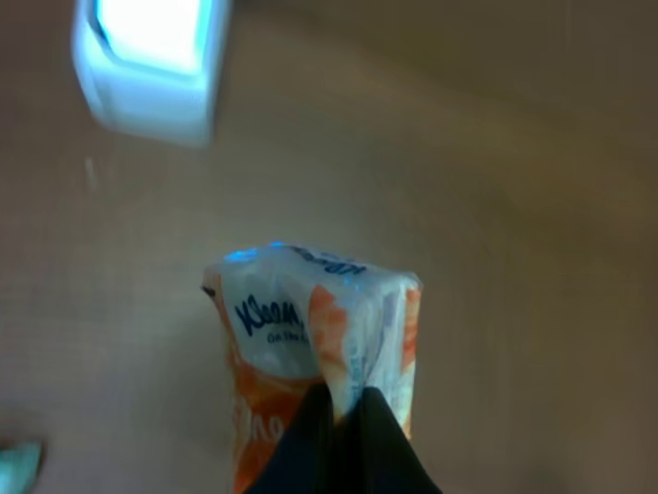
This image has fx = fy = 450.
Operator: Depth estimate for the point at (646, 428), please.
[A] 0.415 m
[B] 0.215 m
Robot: [A]
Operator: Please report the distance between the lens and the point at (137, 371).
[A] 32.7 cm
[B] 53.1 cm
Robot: [A]
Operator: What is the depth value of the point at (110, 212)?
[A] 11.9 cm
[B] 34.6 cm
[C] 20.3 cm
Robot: [B]
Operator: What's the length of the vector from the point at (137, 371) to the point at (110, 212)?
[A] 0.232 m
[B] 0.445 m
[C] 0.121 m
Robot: [C]
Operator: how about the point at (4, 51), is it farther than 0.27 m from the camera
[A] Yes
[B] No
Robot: [A]
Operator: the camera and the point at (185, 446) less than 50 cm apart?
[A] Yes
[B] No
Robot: [A]
